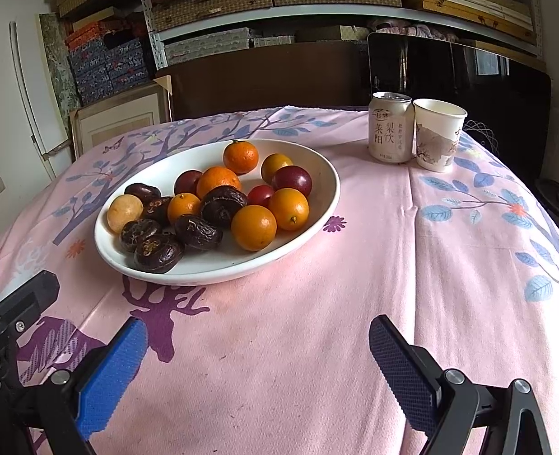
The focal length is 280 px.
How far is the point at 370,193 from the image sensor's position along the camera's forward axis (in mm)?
298

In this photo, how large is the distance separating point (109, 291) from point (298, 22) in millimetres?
1278

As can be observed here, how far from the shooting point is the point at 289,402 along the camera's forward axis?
139mm

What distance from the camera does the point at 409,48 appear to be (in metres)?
0.816

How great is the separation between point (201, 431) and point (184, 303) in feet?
0.339

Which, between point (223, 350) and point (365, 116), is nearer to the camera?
point (223, 350)

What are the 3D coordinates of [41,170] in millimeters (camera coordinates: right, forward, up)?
(-1226, 1029, 320)

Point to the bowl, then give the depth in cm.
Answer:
(328, 186), 27.0 cm

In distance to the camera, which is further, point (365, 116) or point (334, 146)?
point (365, 116)

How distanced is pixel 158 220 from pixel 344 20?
4.015 feet

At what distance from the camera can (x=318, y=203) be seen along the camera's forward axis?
26.2cm

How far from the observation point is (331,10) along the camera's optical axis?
86.7 centimetres

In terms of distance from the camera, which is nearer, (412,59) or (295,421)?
(295,421)

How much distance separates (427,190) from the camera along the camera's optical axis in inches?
11.39

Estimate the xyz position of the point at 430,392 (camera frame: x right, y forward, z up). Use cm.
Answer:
(4.5, 6.2, -4.7)

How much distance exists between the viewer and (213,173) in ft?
0.861

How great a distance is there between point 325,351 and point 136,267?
0.165 metres

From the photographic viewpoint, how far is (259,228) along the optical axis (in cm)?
21.6
